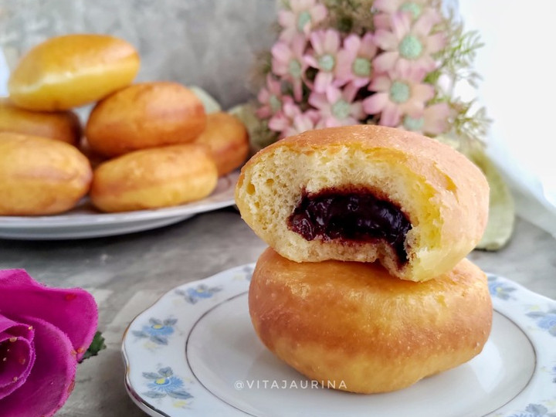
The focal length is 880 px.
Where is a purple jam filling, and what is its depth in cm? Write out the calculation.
Location: (350, 218)
Endpoints: (294, 210), (410, 227)
Span in the image = sqrt((410 - 294)^2 + (227 - 210)^2) = 117 px
True span: about 3.9 cm
Distance = focal length * true span / span in the image = 880 * 3.9 / 117 = 29.3 cm
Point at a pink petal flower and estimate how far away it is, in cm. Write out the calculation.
Location: (408, 40)
Endpoints: (374, 59), (440, 19)
Span in the image = sqrt((440 - 374)^2 + (59 - 19)^2) = 77 px
True span: about 3.5 cm
Distance = focal length * true span / span in the image = 880 * 3.5 / 77 = 40.0 cm
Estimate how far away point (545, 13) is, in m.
0.43
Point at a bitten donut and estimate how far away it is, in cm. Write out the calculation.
Location: (365, 199)
Endpoints: (238, 185), (486, 211)
Span in the image = sqrt((486 - 238)^2 + (211 - 185)^2) = 249 px
True span: about 8.0 cm
Distance = focal length * true span / span in the image = 880 * 8.0 / 249 = 28.3 cm
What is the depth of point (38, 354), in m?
0.24
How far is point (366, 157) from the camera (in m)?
0.27
